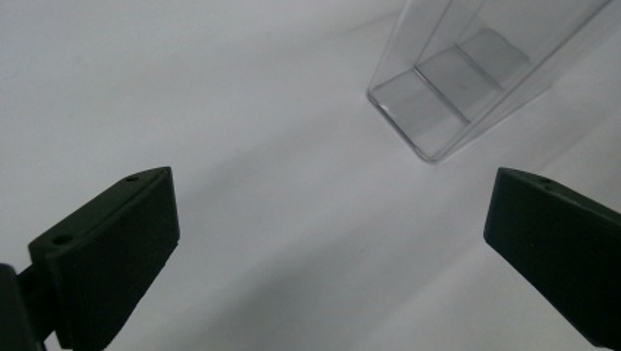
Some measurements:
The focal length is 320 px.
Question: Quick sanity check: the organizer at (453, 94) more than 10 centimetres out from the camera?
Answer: Yes.

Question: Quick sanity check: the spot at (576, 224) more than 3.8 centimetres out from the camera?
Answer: Yes.

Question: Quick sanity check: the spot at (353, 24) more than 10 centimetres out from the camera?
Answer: Yes.

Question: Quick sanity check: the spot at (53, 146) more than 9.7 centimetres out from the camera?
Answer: Yes.

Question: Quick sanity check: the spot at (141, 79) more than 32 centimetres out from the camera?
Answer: No.

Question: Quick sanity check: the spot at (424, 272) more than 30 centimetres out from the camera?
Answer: No.

